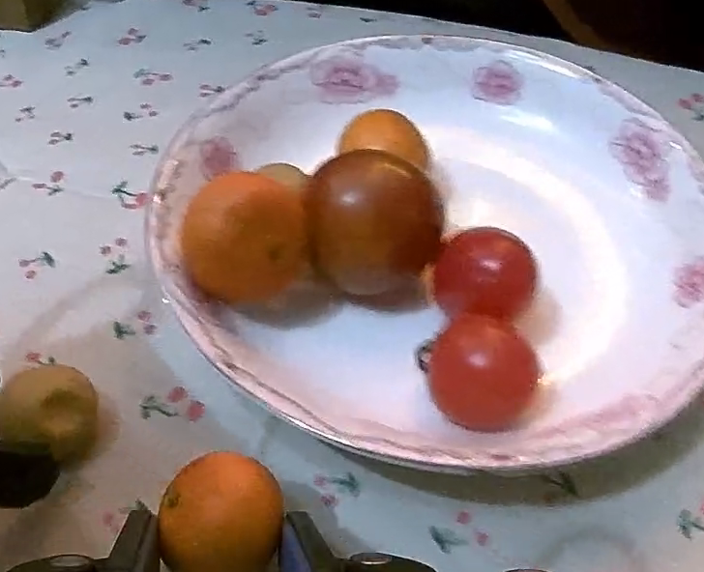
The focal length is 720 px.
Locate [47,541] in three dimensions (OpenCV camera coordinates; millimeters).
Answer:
(-80, 68, 170)

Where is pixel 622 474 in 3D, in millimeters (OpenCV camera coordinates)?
(78, 51, 187)

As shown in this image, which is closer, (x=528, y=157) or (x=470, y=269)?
(x=470, y=269)

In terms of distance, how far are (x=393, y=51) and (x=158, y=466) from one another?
0.18 metres

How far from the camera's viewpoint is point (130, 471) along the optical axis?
0.19 metres

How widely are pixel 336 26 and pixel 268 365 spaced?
212 mm

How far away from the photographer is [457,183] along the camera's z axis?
0.25m

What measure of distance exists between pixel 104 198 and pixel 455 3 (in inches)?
9.63

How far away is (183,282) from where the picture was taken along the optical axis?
194 mm

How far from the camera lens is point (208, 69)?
319mm

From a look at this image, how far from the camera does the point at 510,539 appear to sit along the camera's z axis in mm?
174

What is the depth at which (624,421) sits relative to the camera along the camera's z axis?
167 millimetres

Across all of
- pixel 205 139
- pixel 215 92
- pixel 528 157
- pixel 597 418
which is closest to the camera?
pixel 597 418

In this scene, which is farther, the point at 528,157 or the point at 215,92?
the point at 215,92

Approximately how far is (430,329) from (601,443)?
0.07m

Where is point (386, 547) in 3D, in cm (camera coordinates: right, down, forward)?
(1.0, 6.6, 17.3)

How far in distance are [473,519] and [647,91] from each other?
22.0 cm

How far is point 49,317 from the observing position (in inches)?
8.69

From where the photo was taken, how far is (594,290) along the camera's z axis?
22.2cm

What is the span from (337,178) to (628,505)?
0.397 ft

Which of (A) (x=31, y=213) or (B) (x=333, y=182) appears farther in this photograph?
(A) (x=31, y=213)

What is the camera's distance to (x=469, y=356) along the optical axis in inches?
6.93

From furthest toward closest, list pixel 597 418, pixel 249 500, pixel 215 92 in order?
1. pixel 215 92
2. pixel 597 418
3. pixel 249 500
